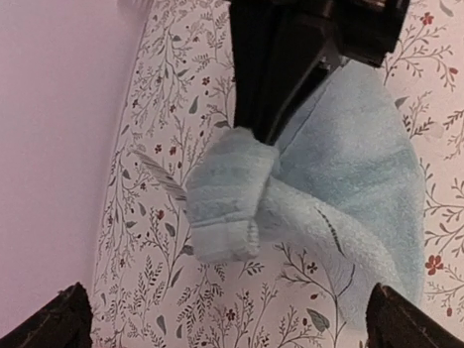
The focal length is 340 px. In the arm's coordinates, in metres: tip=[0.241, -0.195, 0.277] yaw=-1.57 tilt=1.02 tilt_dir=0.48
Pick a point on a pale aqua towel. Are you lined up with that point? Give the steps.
Pale aqua towel: at (337, 191)
Going straight down, the gripper lands at: (393, 275)
Offset right in the picture ≈ -0.053 m
Offset up in the picture ≈ 0.098 m
Picture right, in the arm's axes = (cos(yaw), sin(yaw)) = (cos(-1.57), sin(-1.57)) = (0.001, -1.000)
Picture up, in the arm's axes = (-sin(yaw), cos(yaw)) = (1.000, 0.001)
Move = offset right * picture right + offset up * picture up = -0.053 * (0.001, -1.000) + 0.098 * (1.000, 0.001) = (0.098, 0.053) m
New position = tip + move = (0.241, -0.195) + (0.098, 0.053) = (0.339, -0.142) m
Distance to move = sqrt(0.098^2 + 0.053^2) = 0.111 m
Lined up (within 0.02 m)? 0.111 >= 0.02, so no
